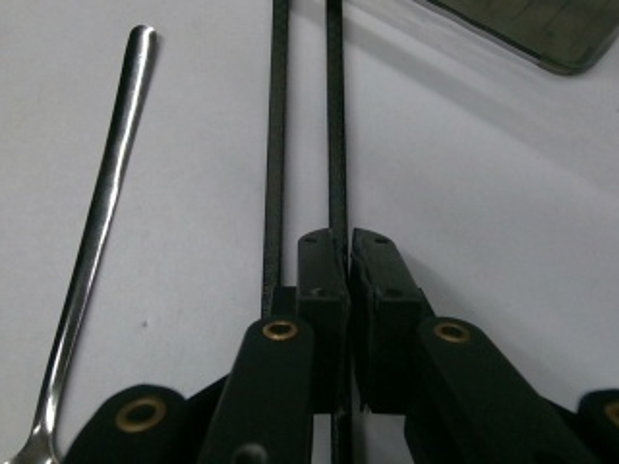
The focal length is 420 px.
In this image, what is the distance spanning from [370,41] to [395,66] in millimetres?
14

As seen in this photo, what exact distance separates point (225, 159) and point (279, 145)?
0.017 m

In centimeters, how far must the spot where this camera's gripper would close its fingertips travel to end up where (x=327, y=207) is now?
1.5

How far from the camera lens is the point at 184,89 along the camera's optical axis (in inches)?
5.46

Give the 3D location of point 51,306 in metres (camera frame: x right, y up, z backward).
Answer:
(-0.070, -0.020, -0.112)

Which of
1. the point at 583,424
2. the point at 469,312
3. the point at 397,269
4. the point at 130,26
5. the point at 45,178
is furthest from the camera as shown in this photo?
the point at 130,26

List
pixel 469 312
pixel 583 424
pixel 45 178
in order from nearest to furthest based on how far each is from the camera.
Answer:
1. pixel 583 424
2. pixel 469 312
3. pixel 45 178

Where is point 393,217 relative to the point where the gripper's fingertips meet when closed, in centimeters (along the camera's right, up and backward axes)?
(1.7, 1.1, -0.5)

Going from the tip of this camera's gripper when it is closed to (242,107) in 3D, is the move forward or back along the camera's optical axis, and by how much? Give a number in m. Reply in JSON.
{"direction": "forward", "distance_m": 0.022}

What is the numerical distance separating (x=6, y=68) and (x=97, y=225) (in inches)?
3.06

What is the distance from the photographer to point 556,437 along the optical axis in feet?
0.157

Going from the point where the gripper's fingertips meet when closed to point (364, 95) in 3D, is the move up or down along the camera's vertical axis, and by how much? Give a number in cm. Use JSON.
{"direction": "up", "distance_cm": 5.0}

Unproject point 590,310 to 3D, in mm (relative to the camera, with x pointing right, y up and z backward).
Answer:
(70, -19, -105)

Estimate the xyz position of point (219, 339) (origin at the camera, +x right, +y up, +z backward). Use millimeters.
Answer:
(-23, -27, -106)

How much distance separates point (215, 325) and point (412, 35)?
0.115 metres

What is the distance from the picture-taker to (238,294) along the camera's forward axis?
11.1 centimetres

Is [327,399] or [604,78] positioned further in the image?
[604,78]

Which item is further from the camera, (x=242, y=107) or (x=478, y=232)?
(x=242, y=107)

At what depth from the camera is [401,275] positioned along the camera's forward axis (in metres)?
0.078

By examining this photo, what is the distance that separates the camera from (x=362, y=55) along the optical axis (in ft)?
0.463

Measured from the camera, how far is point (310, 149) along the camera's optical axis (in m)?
0.127

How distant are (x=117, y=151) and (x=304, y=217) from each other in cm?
6.7

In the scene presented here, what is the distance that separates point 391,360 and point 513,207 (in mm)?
68

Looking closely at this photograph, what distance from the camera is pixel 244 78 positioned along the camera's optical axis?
13.9 centimetres

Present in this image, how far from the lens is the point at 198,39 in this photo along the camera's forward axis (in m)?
0.147

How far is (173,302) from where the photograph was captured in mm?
111

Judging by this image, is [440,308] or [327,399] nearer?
[327,399]
